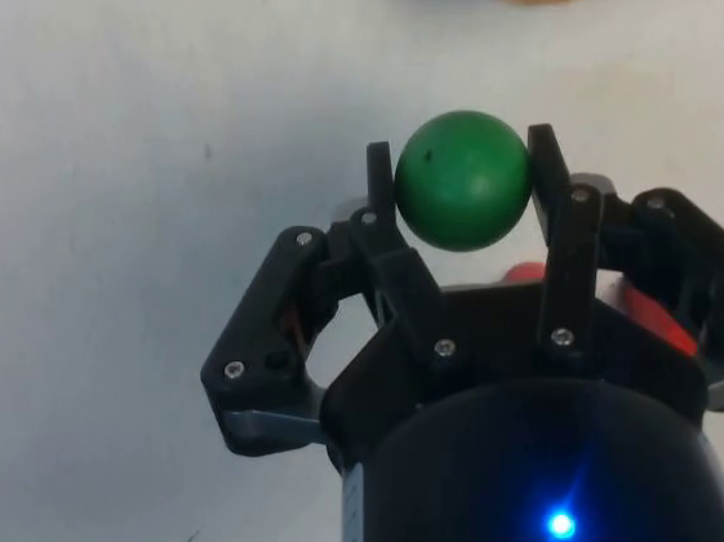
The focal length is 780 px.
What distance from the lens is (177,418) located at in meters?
0.425

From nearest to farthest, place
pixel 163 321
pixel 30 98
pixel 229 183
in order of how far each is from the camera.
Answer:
pixel 30 98, pixel 229 183, pixel 163 321

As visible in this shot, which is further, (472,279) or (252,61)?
(472,279)

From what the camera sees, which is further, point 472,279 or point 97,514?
point 97,514

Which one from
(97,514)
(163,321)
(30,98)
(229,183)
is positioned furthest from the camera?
(97,514)

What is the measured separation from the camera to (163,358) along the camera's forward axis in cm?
40.3

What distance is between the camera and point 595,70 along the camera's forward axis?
346 mm

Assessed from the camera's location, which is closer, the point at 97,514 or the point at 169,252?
the point at 169,252

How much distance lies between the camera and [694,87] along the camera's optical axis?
35.5 centimetres

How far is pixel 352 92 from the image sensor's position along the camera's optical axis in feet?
1.115

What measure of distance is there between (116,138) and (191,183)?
1.44 inches

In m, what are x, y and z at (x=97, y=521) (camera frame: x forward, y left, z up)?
(0.459, 0.153, -0.146)

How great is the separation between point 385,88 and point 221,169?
0.267 ft

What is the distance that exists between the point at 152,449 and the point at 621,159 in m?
0.288

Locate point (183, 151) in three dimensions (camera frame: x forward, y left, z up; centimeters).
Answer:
(34.6, 7.8, 5.2)

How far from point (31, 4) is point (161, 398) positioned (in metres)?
0.203

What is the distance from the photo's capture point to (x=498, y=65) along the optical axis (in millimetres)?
340

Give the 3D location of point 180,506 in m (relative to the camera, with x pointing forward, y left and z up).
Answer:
(0.460, 0.106, -0.137)

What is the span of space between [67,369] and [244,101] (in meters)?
0.169

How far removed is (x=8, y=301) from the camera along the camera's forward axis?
1.234 feet

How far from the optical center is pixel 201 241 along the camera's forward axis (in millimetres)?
371

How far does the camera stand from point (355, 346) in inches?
16.18

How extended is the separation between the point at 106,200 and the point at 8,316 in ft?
0.266
